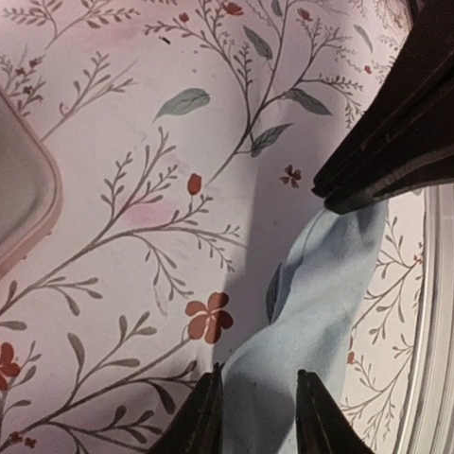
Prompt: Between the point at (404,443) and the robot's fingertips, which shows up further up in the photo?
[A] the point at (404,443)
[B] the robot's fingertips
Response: [B]

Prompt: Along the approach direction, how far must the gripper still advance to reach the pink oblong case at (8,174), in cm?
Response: 1.6 cm

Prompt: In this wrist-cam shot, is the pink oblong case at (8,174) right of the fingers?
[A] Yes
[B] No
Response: [B]

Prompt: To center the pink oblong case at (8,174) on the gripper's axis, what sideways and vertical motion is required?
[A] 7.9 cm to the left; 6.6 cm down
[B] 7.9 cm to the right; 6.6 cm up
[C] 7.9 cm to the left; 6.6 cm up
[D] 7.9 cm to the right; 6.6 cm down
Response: [C]

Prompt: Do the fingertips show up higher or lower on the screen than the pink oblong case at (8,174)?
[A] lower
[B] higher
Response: [A]

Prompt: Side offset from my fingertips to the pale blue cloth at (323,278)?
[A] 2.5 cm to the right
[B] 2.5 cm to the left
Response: [A]

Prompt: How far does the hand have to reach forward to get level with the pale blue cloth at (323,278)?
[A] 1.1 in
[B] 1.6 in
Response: [B]

